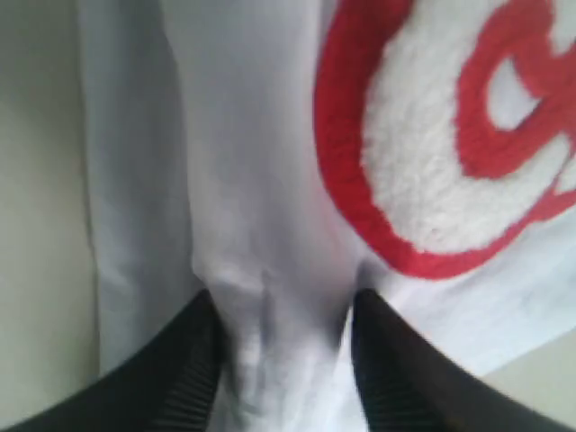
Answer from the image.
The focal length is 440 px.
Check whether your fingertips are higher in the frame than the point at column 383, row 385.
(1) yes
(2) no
(1) yes

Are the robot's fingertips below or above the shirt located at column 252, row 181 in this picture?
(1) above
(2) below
(2) below

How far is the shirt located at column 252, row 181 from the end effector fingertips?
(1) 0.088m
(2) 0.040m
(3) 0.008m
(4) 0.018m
(2) 0.040m

